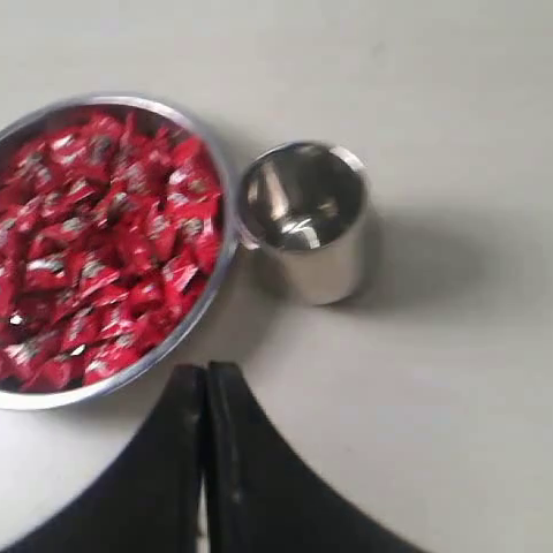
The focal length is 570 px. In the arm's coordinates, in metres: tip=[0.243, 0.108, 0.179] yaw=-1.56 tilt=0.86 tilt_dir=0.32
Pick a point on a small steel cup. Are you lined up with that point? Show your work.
Small steel cup: at (304, 212)
Spot straight below the gripper: (328, 475)
Error right in the image: about 0.001 m
Error up in the image: about 0.137 m
Image right, in the arm's axes = (cos(yaw), sin(yaw)) = (cos(-1.56), sin(-1.56)) = (0.011, -1.000)
Image up, in the arm's axes = (-sin(yaw), cos(yaw)) = (1.000, 0.011)
Move = error right * image right + error up * image up = 0.001 * (0.011, -1.000) + 0.137 * (1.000, 0.011) = (0.137, 0.001) m
Target = tip + move = (0.243, 0.108) + (0.137, 0.001) = (0.380, 0.109) m
Distance to move = sqrt(0.137^2 + 0.001^2) = 0.137 m
Lined up (within 0.02 m)? 0.137 >= 0.02, so no
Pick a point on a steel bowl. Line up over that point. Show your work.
Steel bowl: at (156, 112)
Spot straight below the gripper: (328, 475)
Error right in the image: about -0.095 m
Error up in the image: about 0.235 m
Image right, in the arm's axes = (cos(yaw), sin(yaw)) = (cos(-1.56), sin(-1.56)) = (0.011, -1.000)
Image up, in the arm's axes = (-sin(yaw), cos(yaw)) = (1.000, 0.011)
Move = error right * image right + error up * image up = -0.095 * (0.011, -1.000) + 0.235 * (1.000, 0.011) = (0.234, 0.098) m
Target = tip + move = (0.243, 0.108) + (0.234, 0.098) = (0.477, 0.206) m
Distance to move = sqrt(0.234^2 + 0.098^2) = 0.254 m
Lined up already (within 0.02 m)? 0.254 >= 0.02, so no
